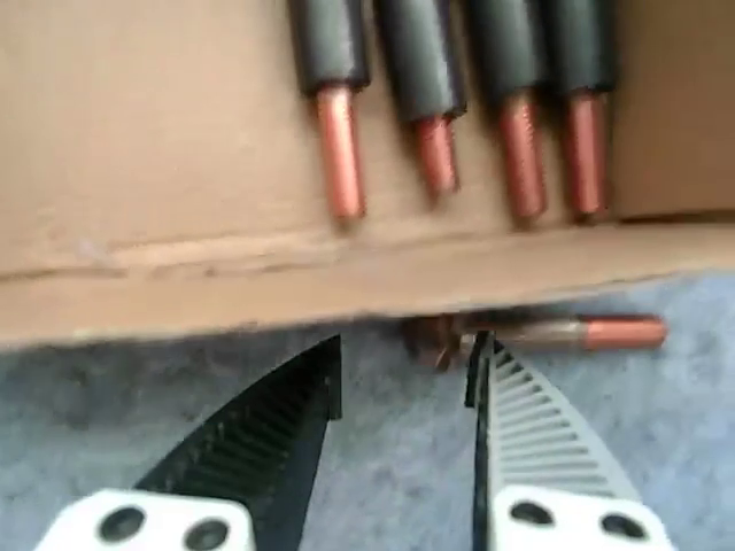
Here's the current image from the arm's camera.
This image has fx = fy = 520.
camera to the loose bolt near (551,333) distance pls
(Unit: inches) 5 inches
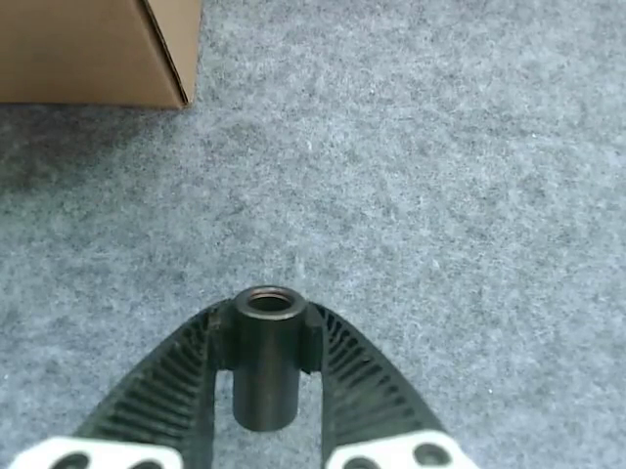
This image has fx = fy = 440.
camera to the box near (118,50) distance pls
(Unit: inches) 5 inches
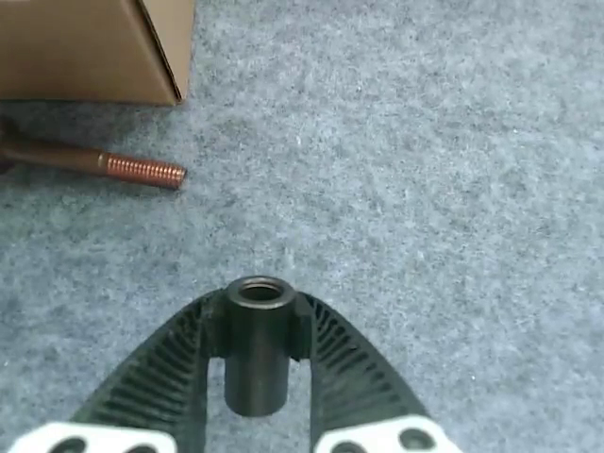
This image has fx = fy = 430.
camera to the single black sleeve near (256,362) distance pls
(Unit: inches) 4 inches
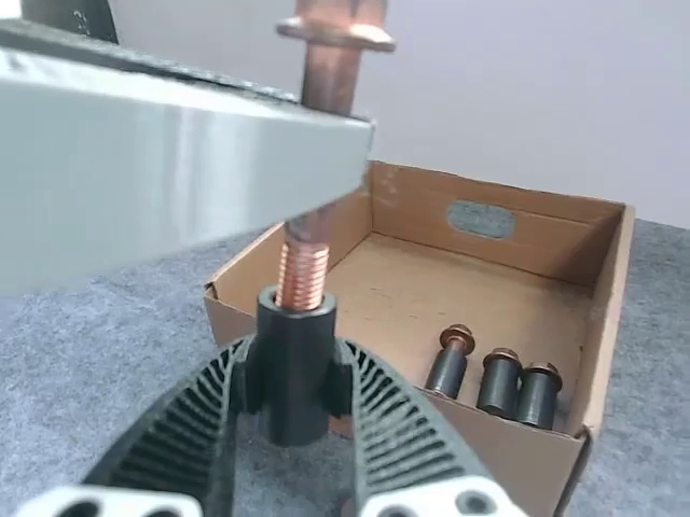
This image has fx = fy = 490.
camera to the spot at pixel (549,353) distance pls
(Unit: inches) 11 inches
